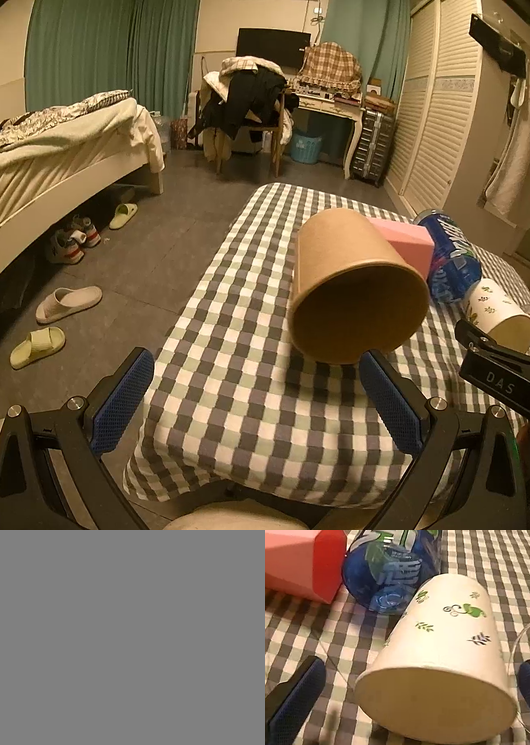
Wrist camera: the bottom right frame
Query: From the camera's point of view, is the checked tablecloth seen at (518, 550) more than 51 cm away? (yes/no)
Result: No
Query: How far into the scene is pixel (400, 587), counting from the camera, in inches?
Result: About 6.0 in
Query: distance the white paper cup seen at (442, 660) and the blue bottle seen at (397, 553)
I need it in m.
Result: About 0.079 m
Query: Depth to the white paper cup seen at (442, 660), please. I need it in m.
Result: About 0.079 m
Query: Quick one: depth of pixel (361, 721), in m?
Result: About 0.133 m
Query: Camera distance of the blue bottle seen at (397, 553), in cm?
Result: About 13.2 cm
